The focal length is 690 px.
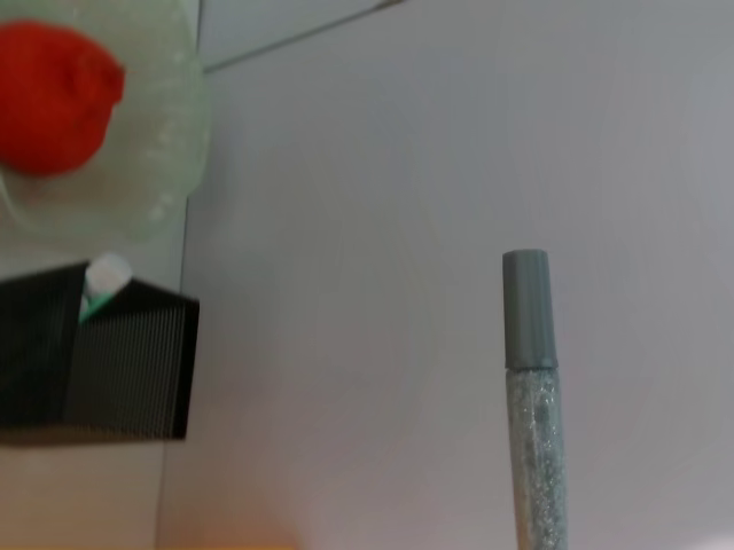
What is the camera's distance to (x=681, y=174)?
1.151ft

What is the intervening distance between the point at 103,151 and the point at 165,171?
0.038 m

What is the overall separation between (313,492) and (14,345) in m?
0.183

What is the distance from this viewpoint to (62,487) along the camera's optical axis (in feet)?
1.286

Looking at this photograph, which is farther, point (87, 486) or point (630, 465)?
point (87, 486)

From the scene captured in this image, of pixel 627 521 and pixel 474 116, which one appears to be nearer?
pixel 627 521

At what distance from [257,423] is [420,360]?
0.381ft

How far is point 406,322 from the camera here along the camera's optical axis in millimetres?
402

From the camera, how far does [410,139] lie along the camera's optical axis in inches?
17.24

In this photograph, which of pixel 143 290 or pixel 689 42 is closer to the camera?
pixel 143 290

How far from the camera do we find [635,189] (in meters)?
0.359

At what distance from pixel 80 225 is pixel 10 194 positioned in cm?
3.9

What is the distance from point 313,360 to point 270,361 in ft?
0.109

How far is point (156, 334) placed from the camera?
1.136 ft

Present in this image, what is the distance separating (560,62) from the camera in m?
0.402

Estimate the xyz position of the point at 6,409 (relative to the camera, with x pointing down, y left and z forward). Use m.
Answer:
(0.055, 0.151, 0.287)

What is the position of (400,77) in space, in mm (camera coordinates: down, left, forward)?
(-131, -17, 457)

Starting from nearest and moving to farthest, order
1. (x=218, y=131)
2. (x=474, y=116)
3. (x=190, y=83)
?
1. (x=474, y=116)
2. (x=190, y=83)
3. (x=218, y=131)

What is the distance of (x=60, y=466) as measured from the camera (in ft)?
1.288

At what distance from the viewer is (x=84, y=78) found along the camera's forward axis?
1.205ft

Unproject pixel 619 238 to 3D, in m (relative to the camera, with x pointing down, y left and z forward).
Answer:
(-0.019, -0.125, 0.356)

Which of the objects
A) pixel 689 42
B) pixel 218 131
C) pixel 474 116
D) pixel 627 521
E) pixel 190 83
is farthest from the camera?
pixel 218 131

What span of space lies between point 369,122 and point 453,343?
0.164 metres
